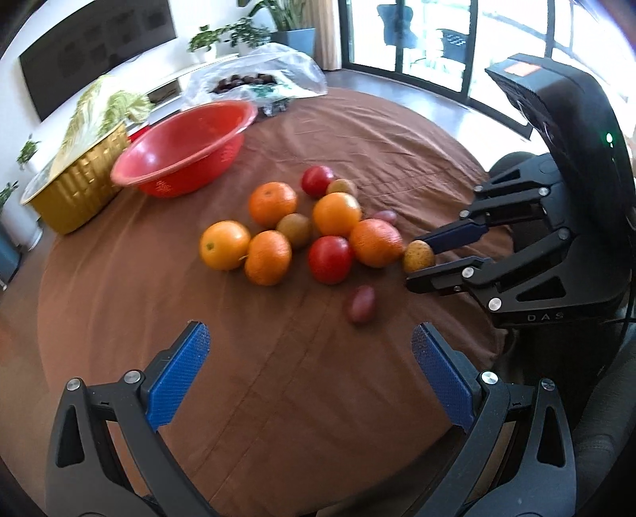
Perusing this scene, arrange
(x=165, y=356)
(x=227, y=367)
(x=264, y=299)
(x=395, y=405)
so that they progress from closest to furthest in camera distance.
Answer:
(x=165, y=356), (x=395, y=405), (x=227, y=367), (x=264, y=299)

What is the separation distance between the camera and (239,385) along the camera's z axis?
135mm

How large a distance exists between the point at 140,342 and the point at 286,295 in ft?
0.417

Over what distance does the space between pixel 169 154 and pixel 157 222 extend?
14.1cm

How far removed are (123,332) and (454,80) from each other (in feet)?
8.559

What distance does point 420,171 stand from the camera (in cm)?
24.4

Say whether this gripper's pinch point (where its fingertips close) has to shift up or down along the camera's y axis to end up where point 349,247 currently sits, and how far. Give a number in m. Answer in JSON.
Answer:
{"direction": "up", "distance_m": 0.040}

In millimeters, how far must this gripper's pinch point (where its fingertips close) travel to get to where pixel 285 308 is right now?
38

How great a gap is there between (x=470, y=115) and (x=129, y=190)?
218.3cm

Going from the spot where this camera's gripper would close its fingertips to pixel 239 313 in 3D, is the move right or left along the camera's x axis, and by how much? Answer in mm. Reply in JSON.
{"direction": "left", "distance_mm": 50}

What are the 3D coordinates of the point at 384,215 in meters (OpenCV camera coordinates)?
(0.060, -0.032, 0.190)

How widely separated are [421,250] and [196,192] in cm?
23.7

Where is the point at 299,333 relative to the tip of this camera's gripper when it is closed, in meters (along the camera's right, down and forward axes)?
(-0.007, 0.016, 0.023)

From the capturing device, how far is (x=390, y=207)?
21.1 centimetres

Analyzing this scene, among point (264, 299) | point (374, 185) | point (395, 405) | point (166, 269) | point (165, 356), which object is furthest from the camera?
point (374, 185)

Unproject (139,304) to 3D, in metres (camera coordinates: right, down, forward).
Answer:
(-0.149, 0.043, 0.172)

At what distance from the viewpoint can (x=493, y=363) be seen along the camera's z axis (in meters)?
0.124

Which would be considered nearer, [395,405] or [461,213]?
[395,405]

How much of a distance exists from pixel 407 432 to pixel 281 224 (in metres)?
0.169

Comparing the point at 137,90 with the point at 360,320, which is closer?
the point at 360,320

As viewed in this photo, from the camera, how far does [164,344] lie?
15.2 centimetres

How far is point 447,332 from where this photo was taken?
0.467 ft

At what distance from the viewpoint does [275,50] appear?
0.348 metres

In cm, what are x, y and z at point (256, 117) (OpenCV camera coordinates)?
(-8.7, -22.3, 34.5)

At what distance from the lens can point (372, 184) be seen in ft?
0.768

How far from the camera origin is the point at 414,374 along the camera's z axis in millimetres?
130
